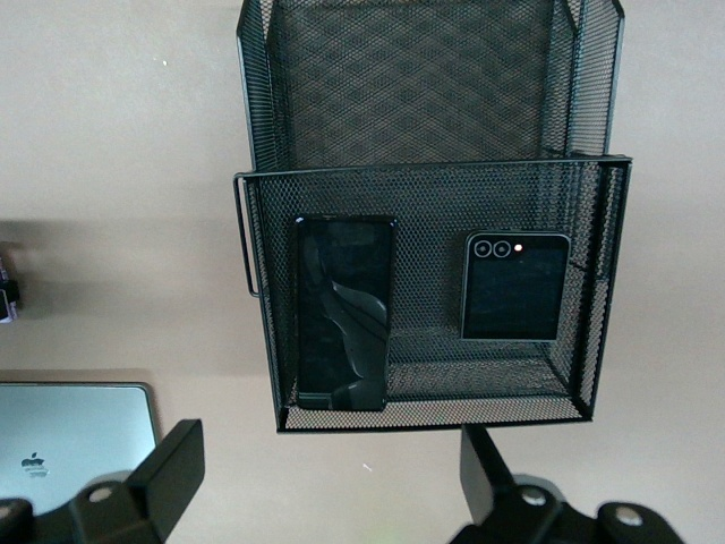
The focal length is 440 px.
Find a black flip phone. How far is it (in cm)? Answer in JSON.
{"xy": [514, 287], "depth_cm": 31.0}
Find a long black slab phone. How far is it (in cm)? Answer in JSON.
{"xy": [343, 313], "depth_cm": 32.3}
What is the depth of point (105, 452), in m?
0.53
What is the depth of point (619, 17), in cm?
27.6
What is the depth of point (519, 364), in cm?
40.7
